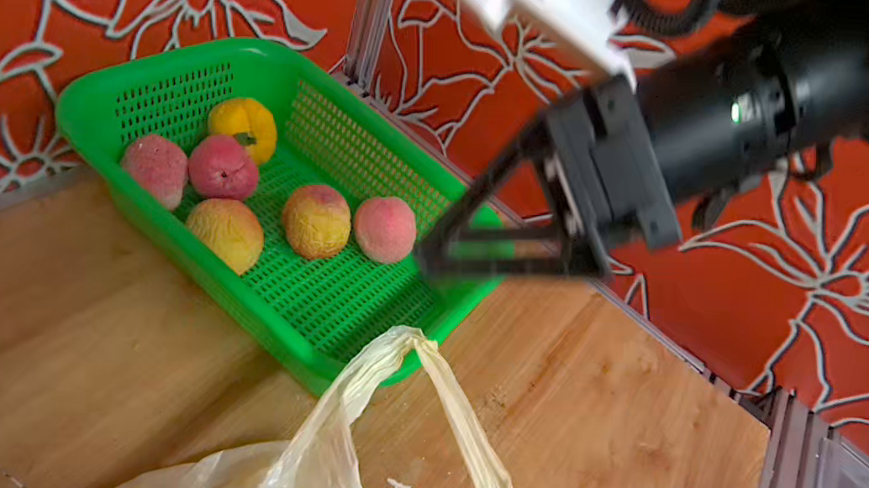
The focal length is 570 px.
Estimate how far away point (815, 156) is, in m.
0.244
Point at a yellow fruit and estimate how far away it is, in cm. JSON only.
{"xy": [241, 117], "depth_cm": 58.5}
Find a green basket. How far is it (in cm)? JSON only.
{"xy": [313, 310], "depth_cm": 54.4}
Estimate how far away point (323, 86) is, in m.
0.601
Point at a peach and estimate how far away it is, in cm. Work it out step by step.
Location: (313, 212)
Endpoints: (283, 222), (350, 222)
Size in the image = 350 - 283 = 67 px
True size ≈ 6.5 cm
Distance = focal length * true size / size in the image = 570 * 6.5 / 67 = 55.3 cm
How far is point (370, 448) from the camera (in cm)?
48.5
